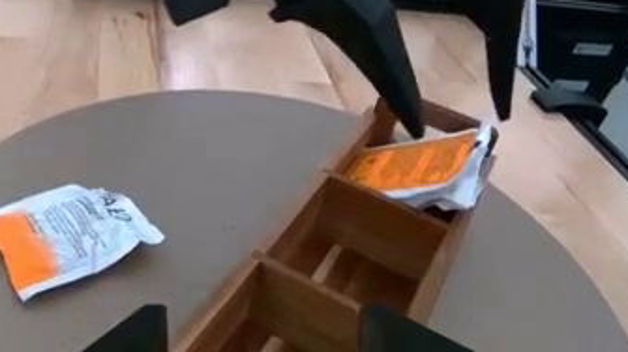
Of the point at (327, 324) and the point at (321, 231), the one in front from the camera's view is the point at (327, 324).
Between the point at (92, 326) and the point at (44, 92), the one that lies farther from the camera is the point at (44, 92).
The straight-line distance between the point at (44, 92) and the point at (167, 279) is 19.6 cm.
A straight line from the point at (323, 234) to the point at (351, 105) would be 17.9 cm long.
